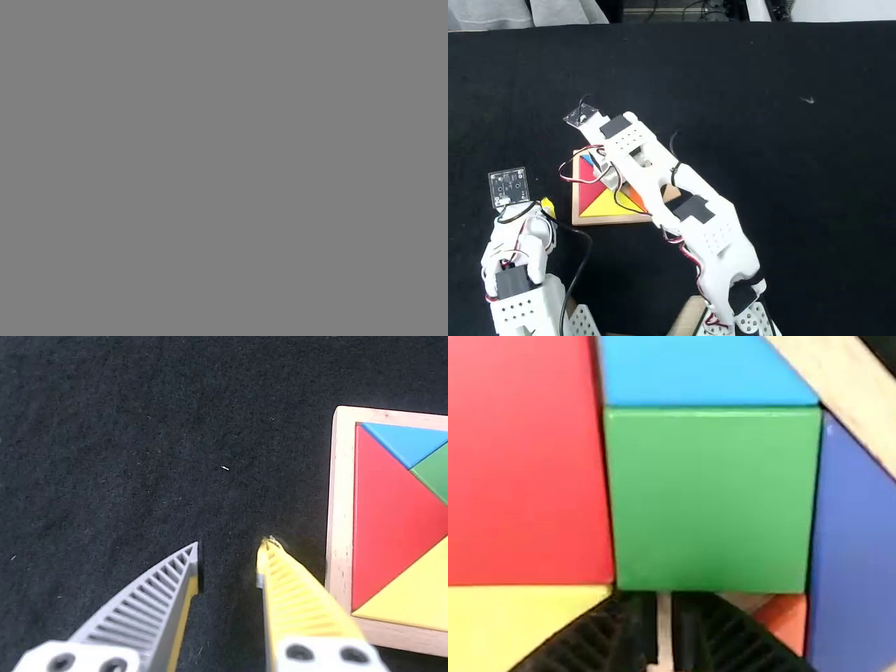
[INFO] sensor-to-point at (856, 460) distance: 111 mm
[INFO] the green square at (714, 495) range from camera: 118 mm
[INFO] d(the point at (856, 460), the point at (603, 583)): 60 mm
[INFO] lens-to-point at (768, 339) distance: 105 mm
